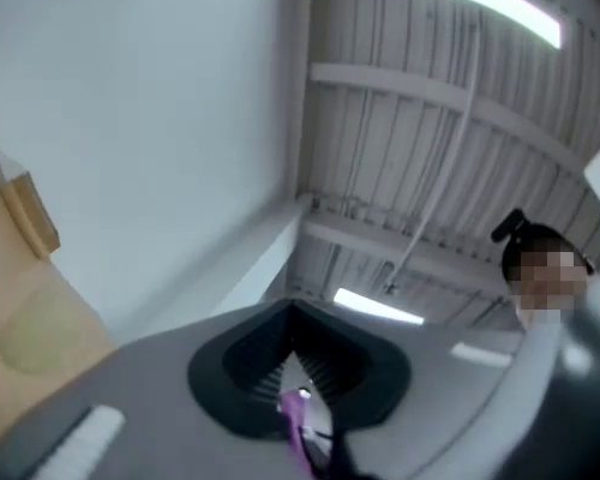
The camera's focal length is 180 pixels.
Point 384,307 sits 2.14 m from the camera.
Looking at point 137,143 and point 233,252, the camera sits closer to point 137,143.
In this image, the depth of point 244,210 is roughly 1.28 m.
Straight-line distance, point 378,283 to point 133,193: 2.78 m.
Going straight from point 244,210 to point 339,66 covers 1.37 m.
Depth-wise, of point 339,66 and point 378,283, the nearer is point 339,66.
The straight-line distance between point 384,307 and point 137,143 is 2.64 m.
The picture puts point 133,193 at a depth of 0.53 m.
